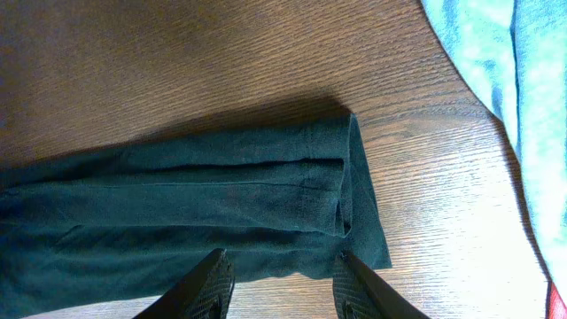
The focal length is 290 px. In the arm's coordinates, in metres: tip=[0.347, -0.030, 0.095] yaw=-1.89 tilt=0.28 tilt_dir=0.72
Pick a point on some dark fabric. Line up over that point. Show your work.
Dark fabric: at (117, 215)
Going straight down, the gripper lands at: (315, 176)
Gap right in the picture ≈ -0.163 m
Gap up in the picture ≈ -0.053 m
Picture right, in the arm's axes = (cos(yaw), sin(yaw)) = (cos(-1.89), sin(-1.89)) = (-0.314, -0.949)
Picture up, in the arm's axes = (-sin(yaw), cos(yaw)) = (0.949, -0.314)
Move = gap right · picture right + gap up · picture up = -0.163 · (-0.314, -0.949) + (-0.053) · (0.949, -0.314) = (0.001, 0.171) m
Target = tip + move = (0.347, -0.030) + (0.001, 0.171) = (0.348, 0.141) m
Length of the move = √(0.001² + 0.171²) = 0.171 m
Lined up before the move (within 0.02 m)? 0.171 ≥ 0.02, so no
